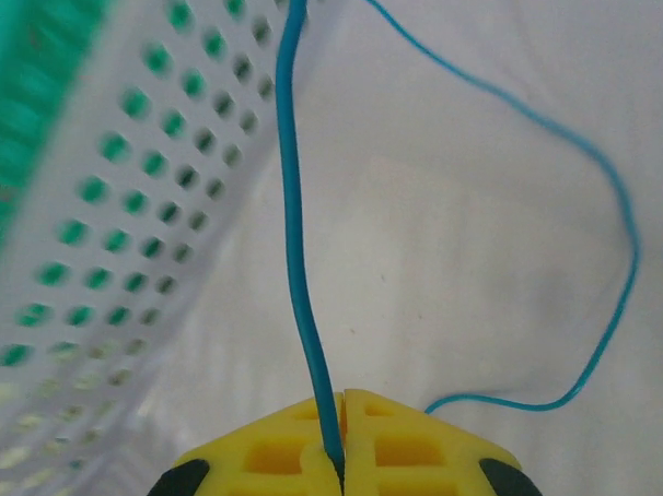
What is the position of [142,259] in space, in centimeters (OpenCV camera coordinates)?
(-6.9, 0.4, 15.6)

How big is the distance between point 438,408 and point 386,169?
0.09 m

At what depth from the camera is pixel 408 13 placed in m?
0.17

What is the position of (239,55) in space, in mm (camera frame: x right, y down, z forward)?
(-35, -72, 160)

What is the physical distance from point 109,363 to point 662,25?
221 millimetres

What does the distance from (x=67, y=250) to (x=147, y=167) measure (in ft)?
0.12

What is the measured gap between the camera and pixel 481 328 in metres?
0.14

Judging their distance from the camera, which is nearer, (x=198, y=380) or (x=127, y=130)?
(x=127, y=130)

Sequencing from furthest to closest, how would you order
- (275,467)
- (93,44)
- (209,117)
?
(209,117)
(93,44)
(275,467)

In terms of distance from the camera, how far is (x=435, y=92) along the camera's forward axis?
15.9cm

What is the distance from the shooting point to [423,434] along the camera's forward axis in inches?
2.79

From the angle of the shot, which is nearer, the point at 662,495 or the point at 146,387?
the point at 662,495

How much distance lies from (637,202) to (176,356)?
7.19 inches

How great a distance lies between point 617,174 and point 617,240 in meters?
0.02

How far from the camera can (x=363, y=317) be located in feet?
0.53

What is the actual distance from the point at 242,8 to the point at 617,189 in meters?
0.14

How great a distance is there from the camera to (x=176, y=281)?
17.5 centimetres

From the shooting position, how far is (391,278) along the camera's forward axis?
158mm

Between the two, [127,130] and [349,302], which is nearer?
[127,130]

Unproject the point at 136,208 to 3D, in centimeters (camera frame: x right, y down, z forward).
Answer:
(-6.7, -1.4, 14.7)

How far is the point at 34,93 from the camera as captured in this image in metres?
0.11

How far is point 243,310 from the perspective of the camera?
0.18m

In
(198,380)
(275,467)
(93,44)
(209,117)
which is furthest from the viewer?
(198,380)
